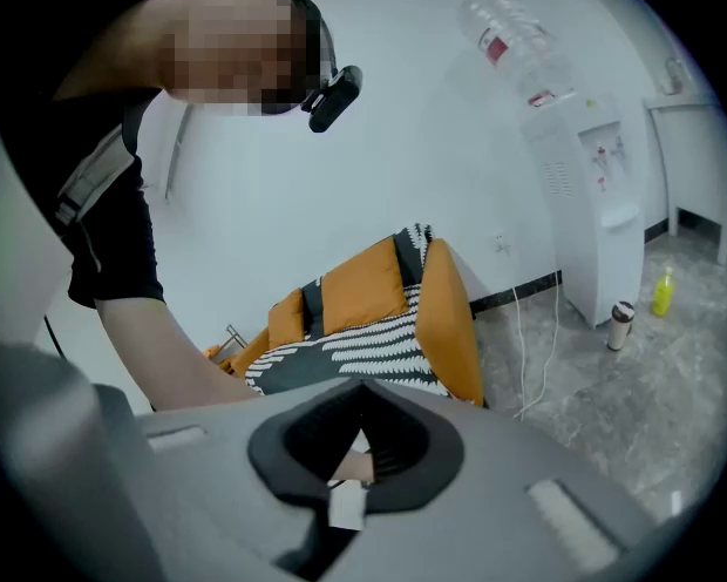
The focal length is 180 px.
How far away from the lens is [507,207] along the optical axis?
1.931 feet

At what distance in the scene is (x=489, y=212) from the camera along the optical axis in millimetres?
632

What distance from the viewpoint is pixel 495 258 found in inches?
28.40

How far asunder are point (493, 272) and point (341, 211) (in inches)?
32.00

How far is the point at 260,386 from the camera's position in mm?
896

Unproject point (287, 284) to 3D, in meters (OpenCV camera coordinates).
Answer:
(-0.548, -0.047, 1.233)

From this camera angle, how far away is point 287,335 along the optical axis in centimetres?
108.6

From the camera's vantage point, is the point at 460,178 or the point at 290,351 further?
the point at 290,351

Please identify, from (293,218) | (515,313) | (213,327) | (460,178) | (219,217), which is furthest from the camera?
(213,327)

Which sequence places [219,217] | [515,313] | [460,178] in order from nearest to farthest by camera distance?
[460,178]
[515,313]
[219,217]

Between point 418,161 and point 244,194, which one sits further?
point 244,194

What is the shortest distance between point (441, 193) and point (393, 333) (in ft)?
2.006

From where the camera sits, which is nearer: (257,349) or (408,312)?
(408,312)

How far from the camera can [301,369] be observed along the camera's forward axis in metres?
0.751

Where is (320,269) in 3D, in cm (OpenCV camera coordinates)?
(-26.4, -13.4, 107.6)

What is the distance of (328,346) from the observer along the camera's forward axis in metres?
0.780

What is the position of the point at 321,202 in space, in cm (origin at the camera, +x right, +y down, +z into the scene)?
(-21.7, -46.2, 86.0)

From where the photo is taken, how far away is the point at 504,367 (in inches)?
23.63

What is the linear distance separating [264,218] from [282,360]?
0.889 meters

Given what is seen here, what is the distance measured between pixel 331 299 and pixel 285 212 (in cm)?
59.3

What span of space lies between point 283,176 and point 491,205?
3.448ft

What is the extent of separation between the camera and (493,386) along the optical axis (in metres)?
0.574

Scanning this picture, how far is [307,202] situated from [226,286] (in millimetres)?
1323
